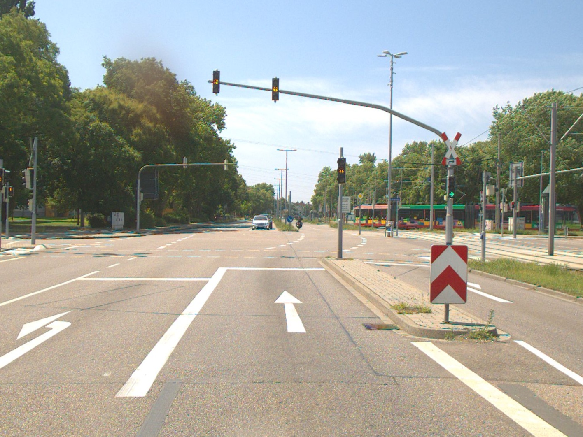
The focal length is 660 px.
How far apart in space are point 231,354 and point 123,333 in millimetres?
1931

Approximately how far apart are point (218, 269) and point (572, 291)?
9.07 m

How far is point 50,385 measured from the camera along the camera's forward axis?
19.8ft

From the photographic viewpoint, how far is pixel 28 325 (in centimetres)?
907

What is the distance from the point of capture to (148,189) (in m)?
62.8

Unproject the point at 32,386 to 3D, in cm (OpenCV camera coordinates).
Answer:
(-232, 144, 589)

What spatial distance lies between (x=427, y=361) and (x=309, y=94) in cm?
1984

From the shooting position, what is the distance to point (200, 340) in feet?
26.1

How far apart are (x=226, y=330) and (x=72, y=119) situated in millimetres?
46280

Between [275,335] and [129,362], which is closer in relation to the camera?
[129,362]

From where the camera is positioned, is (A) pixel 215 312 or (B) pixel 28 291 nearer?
(A) pixel 215 312

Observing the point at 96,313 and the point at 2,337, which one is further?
the point at 96,313

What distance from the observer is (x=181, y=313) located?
10.2 meters

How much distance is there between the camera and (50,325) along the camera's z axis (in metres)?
8.98

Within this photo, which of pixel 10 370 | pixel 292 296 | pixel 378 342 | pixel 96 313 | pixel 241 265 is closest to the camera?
pixel 10 370

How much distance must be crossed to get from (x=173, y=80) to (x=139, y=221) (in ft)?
47.5

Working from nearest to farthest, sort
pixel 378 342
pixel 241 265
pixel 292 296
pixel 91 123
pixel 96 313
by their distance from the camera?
pixel 378 342
pixel 96 313
pixel 292 296
pixel 241 265
pixel 91 123

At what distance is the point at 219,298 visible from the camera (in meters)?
12.3

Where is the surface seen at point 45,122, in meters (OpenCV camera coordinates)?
(-18.84, -7.02, 50.49)

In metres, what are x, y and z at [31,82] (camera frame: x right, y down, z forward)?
(-19.79, -9.87, 50.14)

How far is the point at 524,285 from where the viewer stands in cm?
1634

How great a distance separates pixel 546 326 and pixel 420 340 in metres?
2.38

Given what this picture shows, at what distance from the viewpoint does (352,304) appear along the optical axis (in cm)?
1140
